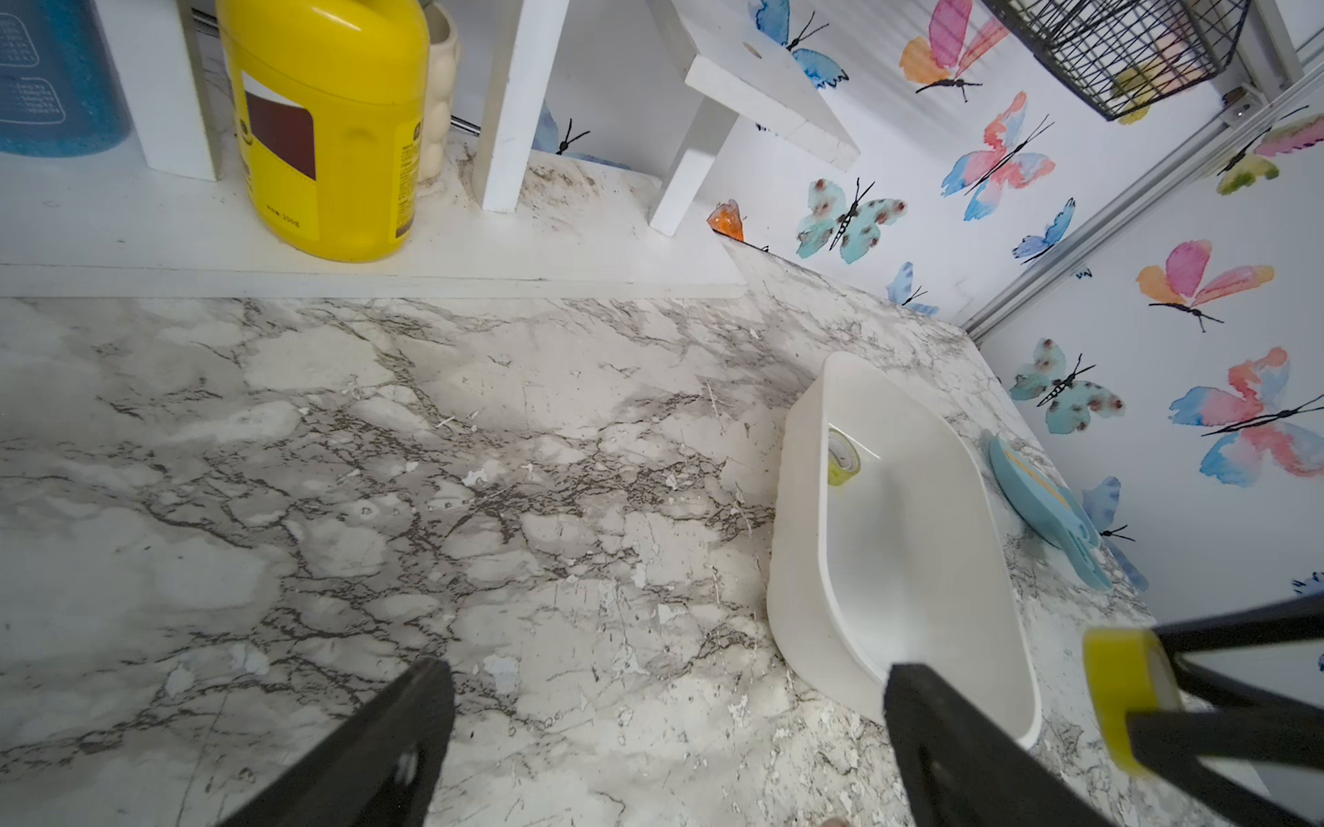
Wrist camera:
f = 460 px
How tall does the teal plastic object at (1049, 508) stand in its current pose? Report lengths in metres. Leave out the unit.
0.039

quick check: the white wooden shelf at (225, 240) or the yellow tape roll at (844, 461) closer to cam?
white wooden shelf

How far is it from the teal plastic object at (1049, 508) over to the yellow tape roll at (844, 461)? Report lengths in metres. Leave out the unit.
0.313

